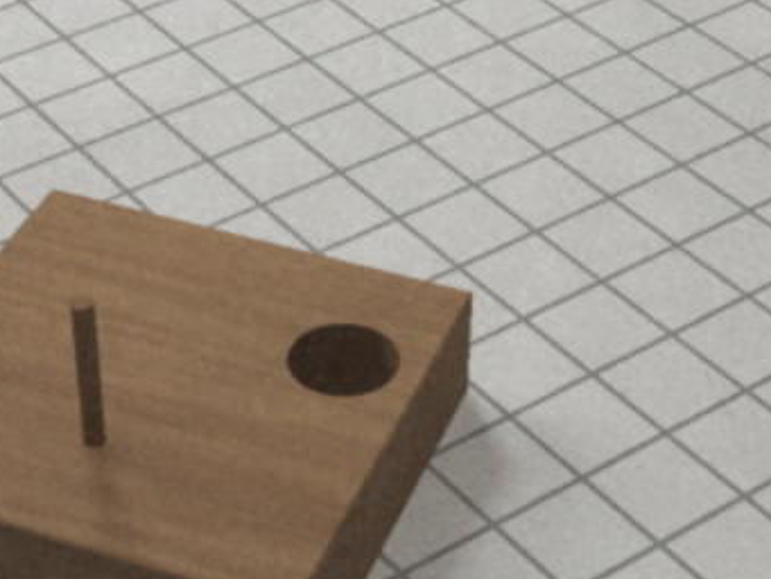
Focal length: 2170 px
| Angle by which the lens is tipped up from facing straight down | 51 deg |
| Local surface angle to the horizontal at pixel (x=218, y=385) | 0 deg |
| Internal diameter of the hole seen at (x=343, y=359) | 0.9 inches |
